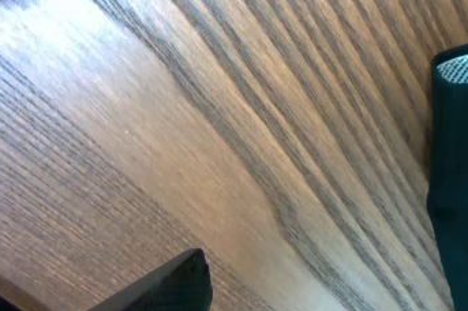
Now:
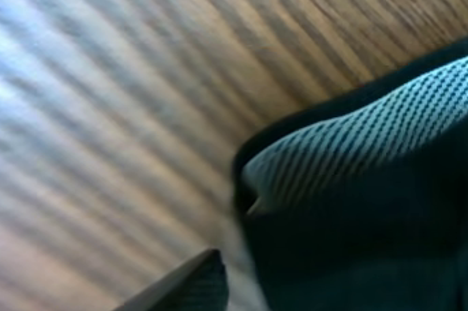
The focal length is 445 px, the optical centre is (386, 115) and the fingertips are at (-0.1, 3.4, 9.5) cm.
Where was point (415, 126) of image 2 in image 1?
out of view
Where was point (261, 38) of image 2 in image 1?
out of view
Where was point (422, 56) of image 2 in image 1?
out of view
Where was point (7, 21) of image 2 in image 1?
out of view
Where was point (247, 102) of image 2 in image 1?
[441, 31]
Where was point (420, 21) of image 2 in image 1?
out of view
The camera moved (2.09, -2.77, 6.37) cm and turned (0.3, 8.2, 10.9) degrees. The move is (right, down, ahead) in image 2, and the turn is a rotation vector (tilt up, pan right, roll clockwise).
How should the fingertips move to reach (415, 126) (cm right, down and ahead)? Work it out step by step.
Same point in image 1: out of view, so can't triangulate
Depth ~ 10.3 cm
Right of the camera = (x - centre x) * depth / focal length = (415 - 386) * 10.3 / 445 = 0.7 cm
Down from the camera = (y - centre y) * depth / focal length = (126 - 115) * 10.3 / 445 = 0.3 cm
Offset = (right, down, depth) - fingertips = (0.7, 0.3, 10.3) - (-0.1, 3.4, 9.5) = (0.8, -3.1, 0.8) cm
Between the fingers? no
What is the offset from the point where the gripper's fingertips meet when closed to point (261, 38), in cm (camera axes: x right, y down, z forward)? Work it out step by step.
Same point in image 1: out of view, so can't triangulate
Depth ~ 9.2 cm
Right of the camera = (x - centre x) * depth / focal length = (261 - 386) * 9.2 / 445 = -2.6 cm
Down from the camera = (y - centre y) * depth / focal length = (38 - 115) * 9.2 / 445 = -1.6 cm
Offset = (right, down, depth) - fingertips = (-2.6, -1.6, 9.2) - (-0.1, 3.4, 9.5) = (-2.5, -5.0, -0.3) cm
Between the fingers? no
